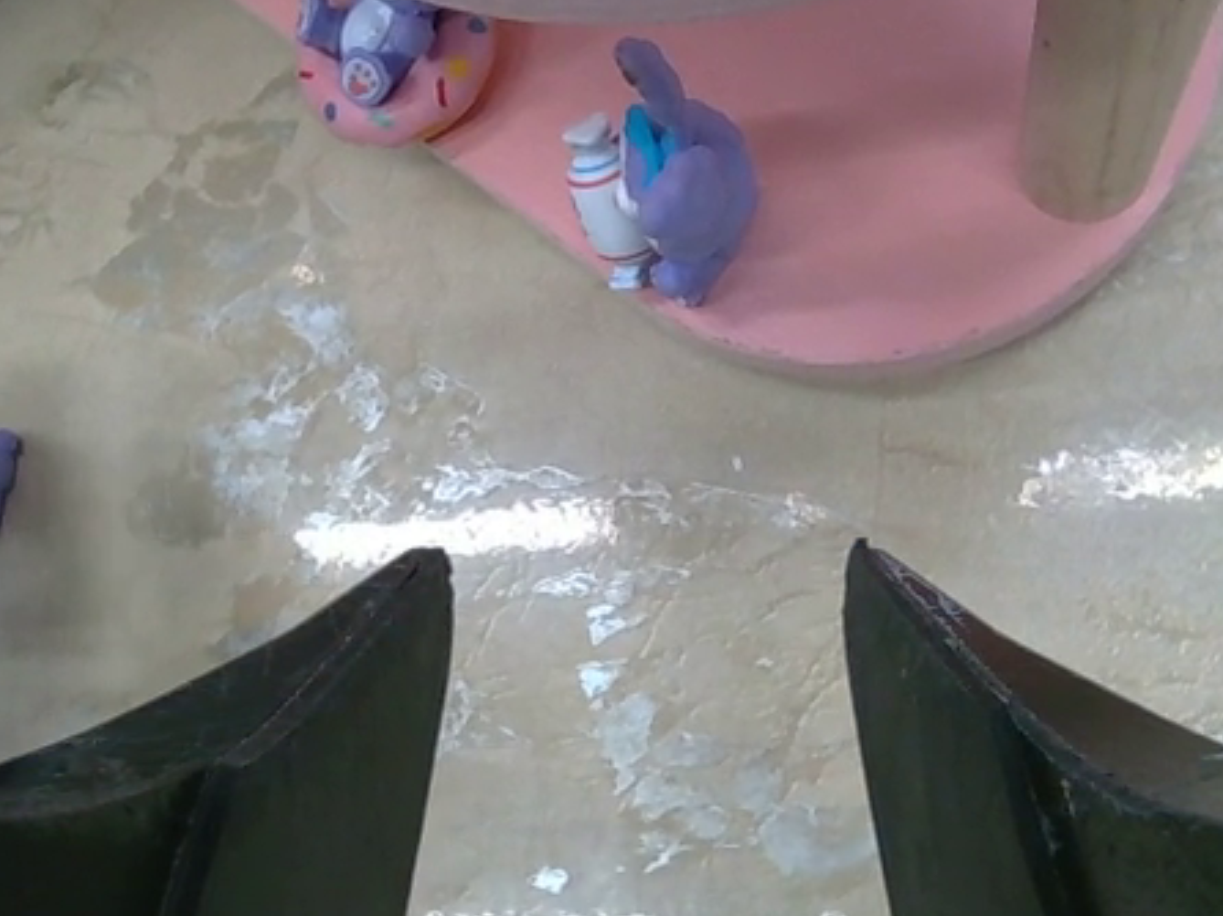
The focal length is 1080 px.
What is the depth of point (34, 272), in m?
0.376
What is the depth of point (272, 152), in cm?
35.9
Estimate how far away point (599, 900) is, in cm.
28.2
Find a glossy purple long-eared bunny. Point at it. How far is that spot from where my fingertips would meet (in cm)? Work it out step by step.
Where the fingertips would meet: pixel (642, 574), depth: about 14.9 cm
Glossy purple long-eared bunny: pixel (700, 201), depth: about 20.4 cm
Ahead = object depth - fingertip depth = 20.4 - 14.9 = 5.5 cm
Right of the fingertips: about 1.0 cm
Down from the fingertips: about -6.4 cm
Straight-line distance = sqrt(ahead^2 + right^2 + down^2) = sqrt(5.5^2 + 1.0^2 + (-6.4)^2) = 8.5 cm
